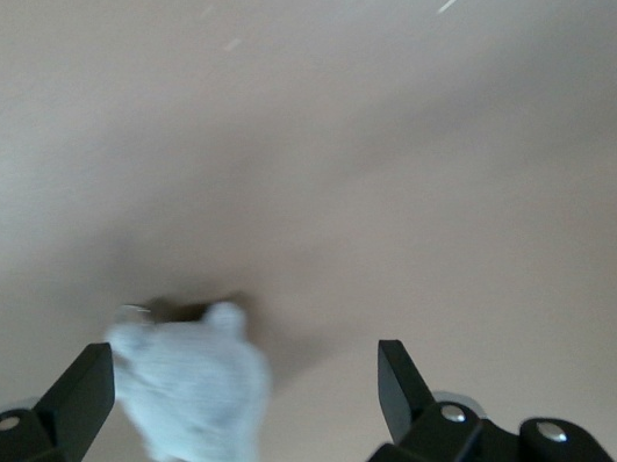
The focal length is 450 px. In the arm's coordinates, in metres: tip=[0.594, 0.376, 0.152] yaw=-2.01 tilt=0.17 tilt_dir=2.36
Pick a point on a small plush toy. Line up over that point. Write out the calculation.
Small plush toy: pixel (192, 377)
Where the gripper would land: (269, 214)
Error right in the picture ≈ -0.045 m
Error up in the picture ≈ -0.090 m
Picture right, in the arm's axes = (cos(yaw), sin(yaw)) = (cos(-2.01), sin(-2.01)) = (-0.425, -0.905)
Picture up, in the arm's axes = (-sin(yaw), cos(yaw)) = (0.905, -0.425)
Move = error right * picture right + error up * picture up = -0.045 * (-0.425, -0.905) + (-0.090) * (0.905, -0.425) = (-0.062, 0.079) m
Goal = tip + move = (0.594, 0.376) + (-0.062, 0.079) = (0.532, 0.455) m
Distance to move = sqrt((-0.062)^2 + 0.079^2) = 0.100 m
Lined up already (within 0.02 m)? 0.100 >= 0.02, so no
